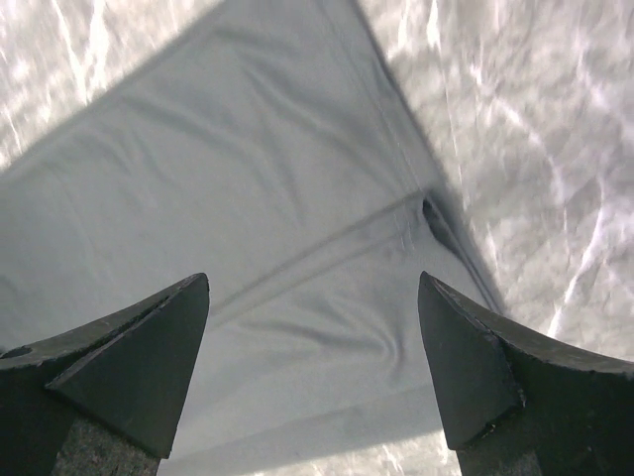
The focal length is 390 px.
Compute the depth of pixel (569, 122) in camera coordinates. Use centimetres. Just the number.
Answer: 19.1
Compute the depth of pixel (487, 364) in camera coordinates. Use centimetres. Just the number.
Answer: 8.4
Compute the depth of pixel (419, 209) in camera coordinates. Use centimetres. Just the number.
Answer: 22.2
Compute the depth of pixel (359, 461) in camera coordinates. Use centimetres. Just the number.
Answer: 27.5
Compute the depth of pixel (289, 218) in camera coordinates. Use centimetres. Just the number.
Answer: 24.7
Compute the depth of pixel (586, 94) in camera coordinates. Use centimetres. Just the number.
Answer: 18.6
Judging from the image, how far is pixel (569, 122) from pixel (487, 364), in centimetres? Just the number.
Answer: 16.0
